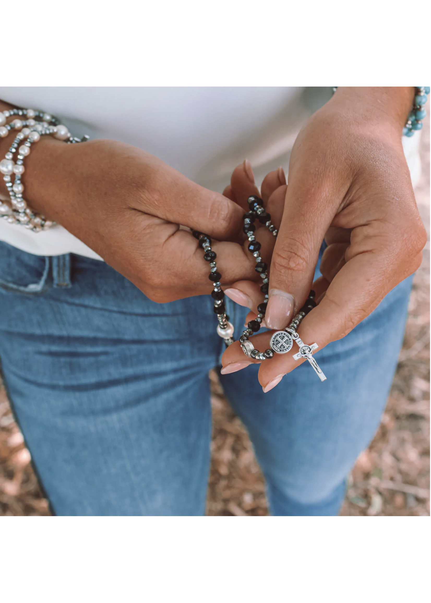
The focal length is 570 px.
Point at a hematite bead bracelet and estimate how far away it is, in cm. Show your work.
Location: (262, 269)
Edges: (248, 198), (320, 379)
Span in pixels = √((320 - 248)² + (379 - 198)²) = 195 px
Real span ≈ 9.2 cm
Distance = focal length × real span / span in pixels = 570 × 9.2 / 195 = 26.9 cm
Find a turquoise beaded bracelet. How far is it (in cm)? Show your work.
Location: (415, 110)
Edges: (332, 90), (426, 113)
Span in pixels = √((426 - 332)² + (113 - 90)²) = 97 px
Real span ≈ 5.1 cm
Distance = focal length × real span / span in pixels = 570 × 5.1 / 97 = 30.0 cm
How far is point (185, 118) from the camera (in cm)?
28.6
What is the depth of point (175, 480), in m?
0.365
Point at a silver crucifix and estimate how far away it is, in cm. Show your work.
Location: (306, 353)
Edges: (289, 328), (324, 380)
Span in pixels = √((324 - 289)² + (380 - 328)²) = 63 px
Real span ≈ 2.7 cm
Distance = focal length × real span / span in pixels = 570 × 2.7 / 63 = 24.4 cm
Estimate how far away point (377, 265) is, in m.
0.241
